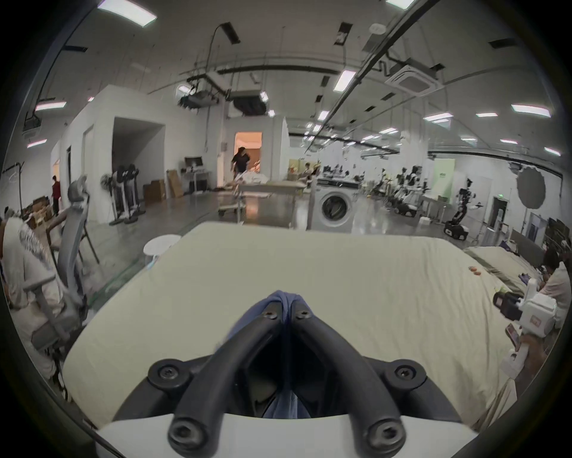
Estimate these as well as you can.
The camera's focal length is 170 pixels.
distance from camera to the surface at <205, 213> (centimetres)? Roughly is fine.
About 319 cm
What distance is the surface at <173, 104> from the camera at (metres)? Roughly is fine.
About 3.54 m
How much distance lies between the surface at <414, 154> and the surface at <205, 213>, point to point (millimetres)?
About 7761 mm
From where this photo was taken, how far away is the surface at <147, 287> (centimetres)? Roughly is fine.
About 43 cm
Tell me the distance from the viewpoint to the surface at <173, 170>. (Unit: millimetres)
About 4350 mm
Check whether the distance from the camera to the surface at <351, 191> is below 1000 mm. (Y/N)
N
